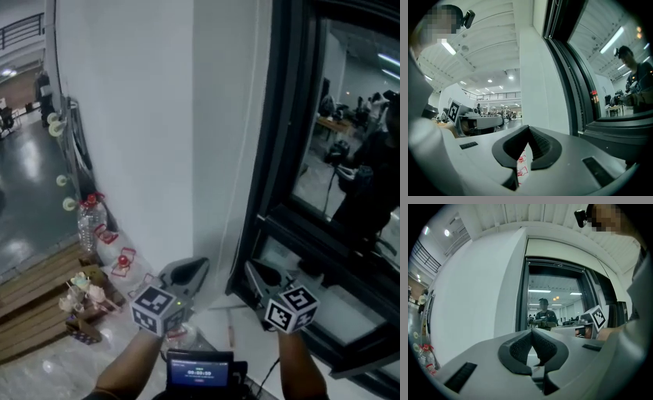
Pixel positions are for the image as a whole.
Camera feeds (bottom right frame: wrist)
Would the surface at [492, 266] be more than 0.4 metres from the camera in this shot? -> no
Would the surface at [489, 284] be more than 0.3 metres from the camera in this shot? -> no
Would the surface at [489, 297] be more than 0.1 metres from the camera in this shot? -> yes
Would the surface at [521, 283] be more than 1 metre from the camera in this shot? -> no
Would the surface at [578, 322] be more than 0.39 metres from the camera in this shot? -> no
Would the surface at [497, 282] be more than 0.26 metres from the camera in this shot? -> no
